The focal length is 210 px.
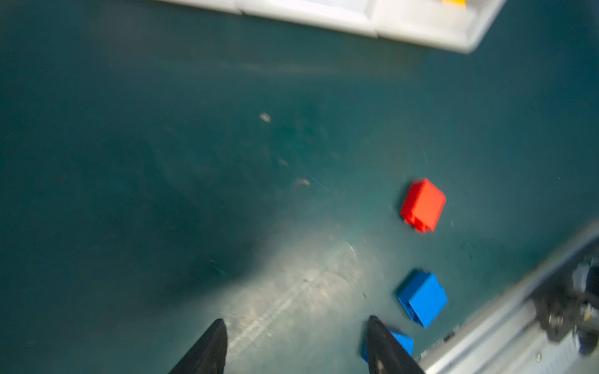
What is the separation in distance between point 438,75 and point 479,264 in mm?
213

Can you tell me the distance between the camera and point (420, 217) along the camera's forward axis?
0.672ft

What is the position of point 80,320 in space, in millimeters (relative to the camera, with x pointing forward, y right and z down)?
(135, -141, 77)

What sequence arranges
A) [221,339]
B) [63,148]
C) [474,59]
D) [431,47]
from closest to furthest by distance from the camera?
[221,339] < [63,148] < [431,47] < [474,59]

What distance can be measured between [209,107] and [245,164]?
5.0cm

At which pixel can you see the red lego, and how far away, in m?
(422, 206), 0.206 m

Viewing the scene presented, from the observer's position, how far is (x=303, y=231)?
0.184 m

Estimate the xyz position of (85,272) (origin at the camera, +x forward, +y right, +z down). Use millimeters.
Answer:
(137, -140, 48)

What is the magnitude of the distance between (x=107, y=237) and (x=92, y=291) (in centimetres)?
3.4

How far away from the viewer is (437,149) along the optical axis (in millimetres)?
235

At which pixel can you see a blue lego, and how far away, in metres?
(422, 297), 0.200 metres

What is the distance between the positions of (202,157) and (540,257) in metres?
0.434

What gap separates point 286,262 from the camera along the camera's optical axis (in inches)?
7.00

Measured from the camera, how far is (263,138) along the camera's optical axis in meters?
0.177

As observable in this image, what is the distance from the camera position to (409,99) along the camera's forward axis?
0.227 m

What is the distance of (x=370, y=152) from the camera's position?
0.209 m

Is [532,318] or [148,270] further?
[532,318]

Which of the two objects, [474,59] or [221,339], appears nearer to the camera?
[221,339]

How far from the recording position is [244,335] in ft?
0.542
